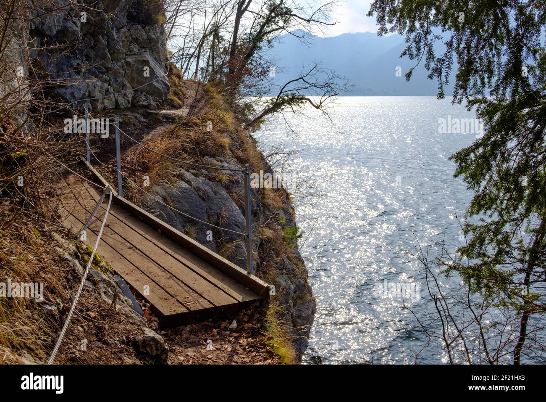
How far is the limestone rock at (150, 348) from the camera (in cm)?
337.5
